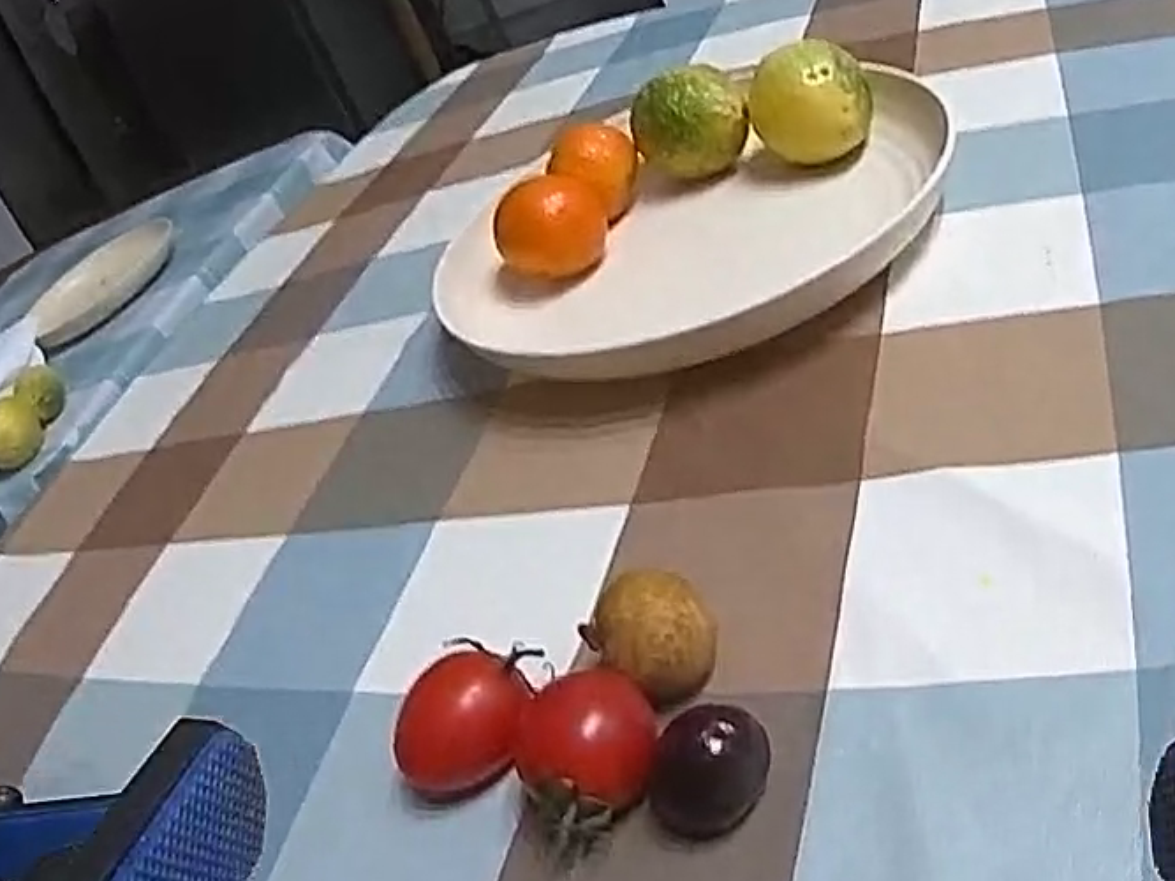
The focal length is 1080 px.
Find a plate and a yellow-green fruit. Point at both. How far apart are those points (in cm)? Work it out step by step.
Plate: at (740, 259), depth ≈ 36.6 cm
Yellow-green fruit: at (809, 99), depth ≈ 37.5 cm
Gap across the image ≈ 6.6 cm
Depth gap = 37.5 - 36.6 = 0.9 cm
Total distance = sqrt(gap across the image^2 + depth gap^2) = sqrt(6.6^2 + 0.9^2) = 6.7 cm
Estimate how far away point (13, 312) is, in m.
1.077
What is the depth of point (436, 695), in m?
0.224
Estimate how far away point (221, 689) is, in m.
0.288
